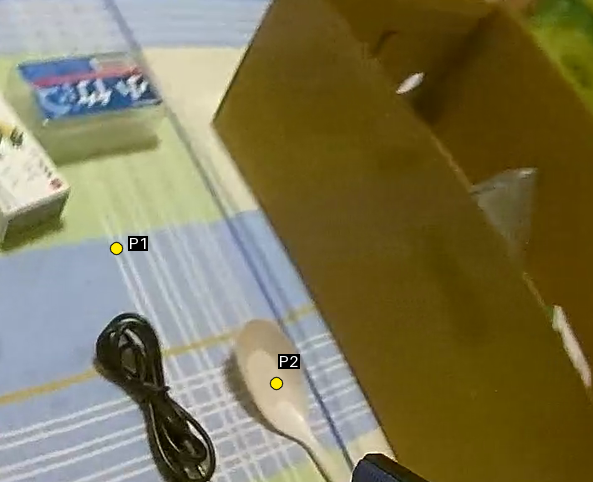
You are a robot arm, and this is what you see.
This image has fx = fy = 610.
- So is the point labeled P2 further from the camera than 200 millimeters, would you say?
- Yes.
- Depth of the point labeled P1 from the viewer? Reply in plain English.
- That's 299 millimeters.
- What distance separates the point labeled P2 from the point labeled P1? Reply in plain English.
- It's about 103 millimeters.
